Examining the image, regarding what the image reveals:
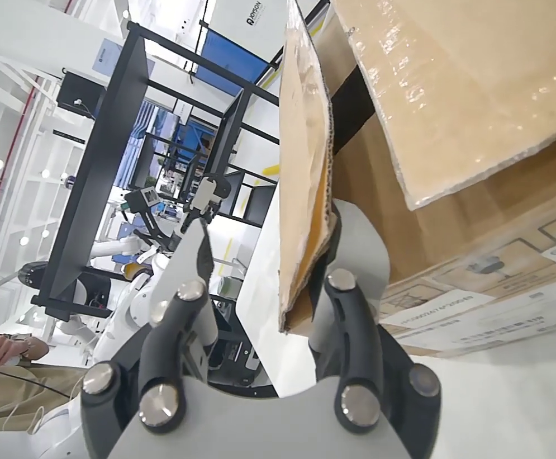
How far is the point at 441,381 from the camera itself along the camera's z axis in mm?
239

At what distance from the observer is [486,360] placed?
8.37 inches

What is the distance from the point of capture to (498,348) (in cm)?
20.9

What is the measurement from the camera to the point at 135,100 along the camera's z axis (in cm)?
82.3

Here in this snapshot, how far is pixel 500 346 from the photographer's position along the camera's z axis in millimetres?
207

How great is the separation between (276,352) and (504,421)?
352 mm

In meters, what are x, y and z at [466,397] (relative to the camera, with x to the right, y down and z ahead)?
(0.149, 0.135, 0.217)

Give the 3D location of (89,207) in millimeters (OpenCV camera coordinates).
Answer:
(-548, -52, 752)

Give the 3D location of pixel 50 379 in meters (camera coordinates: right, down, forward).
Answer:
(-0.621, 0.413, 0.712)

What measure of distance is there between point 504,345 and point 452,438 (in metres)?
0.09

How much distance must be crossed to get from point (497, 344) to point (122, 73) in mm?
871

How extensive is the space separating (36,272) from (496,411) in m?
1.88

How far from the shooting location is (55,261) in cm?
65.4

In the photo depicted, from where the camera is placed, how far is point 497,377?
203 millimetres

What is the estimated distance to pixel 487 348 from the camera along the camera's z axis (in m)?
0.21

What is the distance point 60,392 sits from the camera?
692 mm
